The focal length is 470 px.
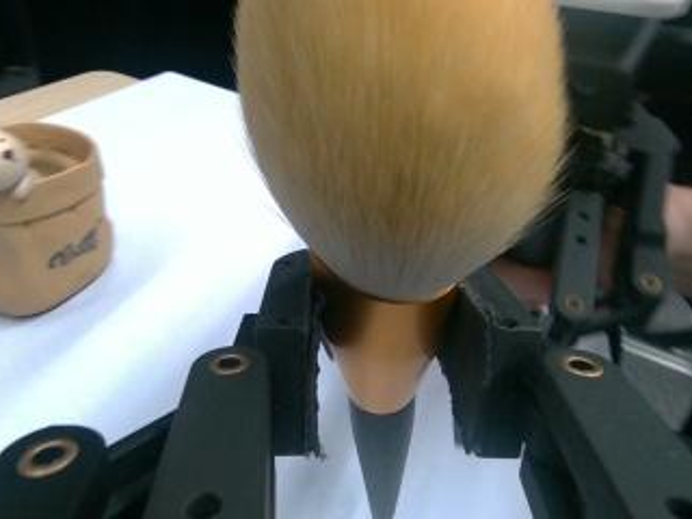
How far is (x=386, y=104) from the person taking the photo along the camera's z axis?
60mm

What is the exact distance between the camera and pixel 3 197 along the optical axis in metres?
0.207

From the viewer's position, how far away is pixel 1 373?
8.73 inches

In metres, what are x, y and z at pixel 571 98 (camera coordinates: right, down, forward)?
(0.072, -0.052, 0.151)

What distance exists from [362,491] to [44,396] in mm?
155

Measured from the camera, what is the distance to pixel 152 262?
30.1 cm

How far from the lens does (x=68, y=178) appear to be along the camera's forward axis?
230mm

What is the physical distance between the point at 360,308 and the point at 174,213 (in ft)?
0.944

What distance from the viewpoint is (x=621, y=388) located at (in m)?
0.069

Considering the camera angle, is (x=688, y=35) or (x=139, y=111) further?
(x=139, y=111)

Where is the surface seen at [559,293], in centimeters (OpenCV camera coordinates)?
(5.9, 0.9, 13.1)

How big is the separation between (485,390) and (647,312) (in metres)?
0.072

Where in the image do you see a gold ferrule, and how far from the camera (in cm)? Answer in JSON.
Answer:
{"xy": [379, 347], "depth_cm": 9.6}

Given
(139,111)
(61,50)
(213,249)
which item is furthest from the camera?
(61,50)

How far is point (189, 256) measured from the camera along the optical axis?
31.3cm

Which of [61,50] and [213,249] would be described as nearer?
[213,249]

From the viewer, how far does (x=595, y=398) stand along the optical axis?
0.217 ft

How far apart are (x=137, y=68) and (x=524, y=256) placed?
1.312m

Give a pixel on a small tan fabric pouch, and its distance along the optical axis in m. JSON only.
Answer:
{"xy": [16, 228], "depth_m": 0.218}
